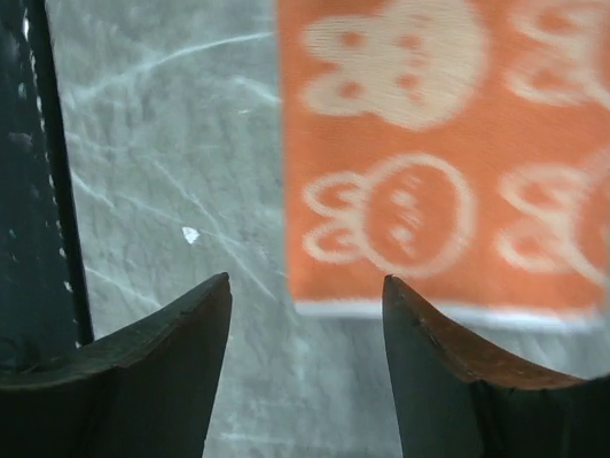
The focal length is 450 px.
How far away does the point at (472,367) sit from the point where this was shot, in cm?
7.4 cm.
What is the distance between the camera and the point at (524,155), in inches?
6.9 in.
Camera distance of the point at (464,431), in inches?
2.4 in.
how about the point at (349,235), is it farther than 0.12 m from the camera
Yes.
